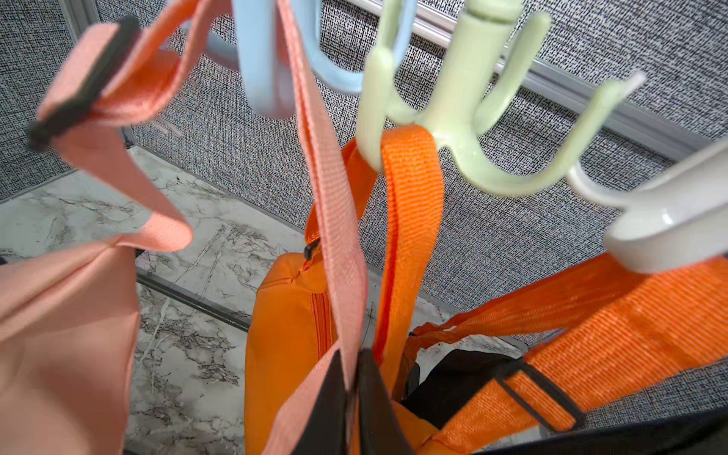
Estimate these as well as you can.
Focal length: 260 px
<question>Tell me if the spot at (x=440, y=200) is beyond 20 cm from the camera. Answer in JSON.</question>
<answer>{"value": false}</answer>
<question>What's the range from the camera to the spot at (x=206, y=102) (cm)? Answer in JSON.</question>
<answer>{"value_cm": 55.4}</answer>
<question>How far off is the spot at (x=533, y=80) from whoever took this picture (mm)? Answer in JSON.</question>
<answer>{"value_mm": 334}</answer>
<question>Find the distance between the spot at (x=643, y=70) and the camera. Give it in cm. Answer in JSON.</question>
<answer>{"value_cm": 29.8}</answer>
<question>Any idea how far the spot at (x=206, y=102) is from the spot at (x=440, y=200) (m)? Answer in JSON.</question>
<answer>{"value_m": 0.630}</answer>
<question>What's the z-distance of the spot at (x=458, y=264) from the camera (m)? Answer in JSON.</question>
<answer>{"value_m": 0.578}</answer>
